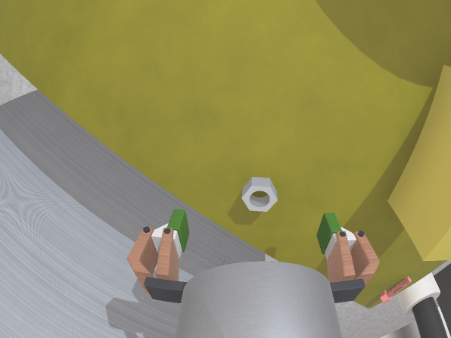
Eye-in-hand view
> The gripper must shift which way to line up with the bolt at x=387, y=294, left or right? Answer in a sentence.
I'd say right.
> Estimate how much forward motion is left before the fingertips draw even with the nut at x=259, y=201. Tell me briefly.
Estimated 0.032 m.
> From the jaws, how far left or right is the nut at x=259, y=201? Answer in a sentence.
It's 0.005 m to the right.
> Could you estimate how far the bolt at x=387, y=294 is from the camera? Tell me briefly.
Close to 0.275 m.
